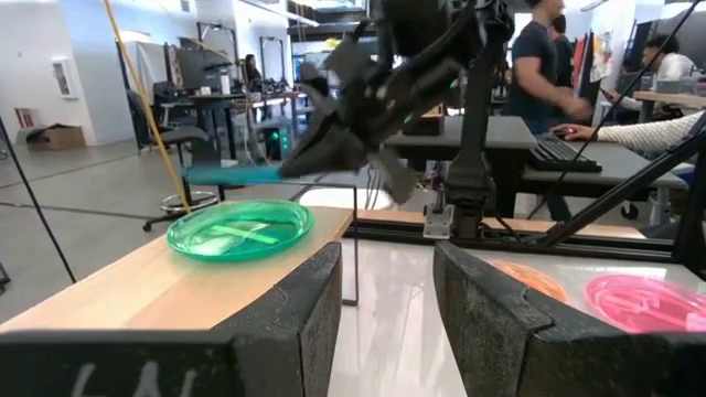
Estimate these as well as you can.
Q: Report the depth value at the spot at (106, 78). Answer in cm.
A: It's 480.7 centimeters away.
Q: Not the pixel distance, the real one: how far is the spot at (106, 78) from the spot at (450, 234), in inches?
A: Just about 225.3 inches.
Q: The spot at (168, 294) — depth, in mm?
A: The depth is 291 millimeters.
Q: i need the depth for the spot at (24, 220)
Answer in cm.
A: That's 284.8 centimeters.
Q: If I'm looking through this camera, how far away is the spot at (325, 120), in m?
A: Roughly 0.351 meters.
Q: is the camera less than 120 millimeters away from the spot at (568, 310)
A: Yes.
